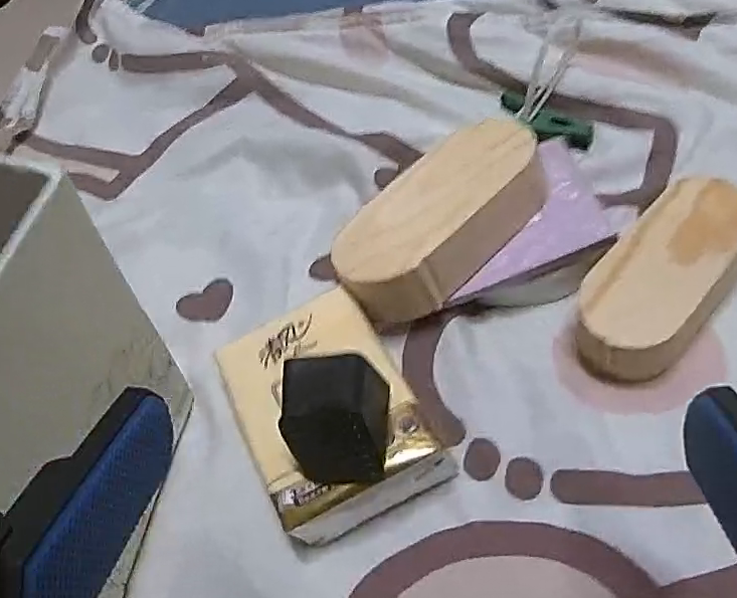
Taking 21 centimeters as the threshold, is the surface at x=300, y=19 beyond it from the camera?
yes
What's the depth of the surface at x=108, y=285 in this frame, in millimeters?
168 millimeters
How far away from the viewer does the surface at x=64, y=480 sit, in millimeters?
83 millimeters
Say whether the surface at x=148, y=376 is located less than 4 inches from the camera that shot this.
no
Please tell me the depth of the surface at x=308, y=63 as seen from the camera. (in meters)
0.31 meters
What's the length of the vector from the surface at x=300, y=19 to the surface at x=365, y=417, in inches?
10 inches
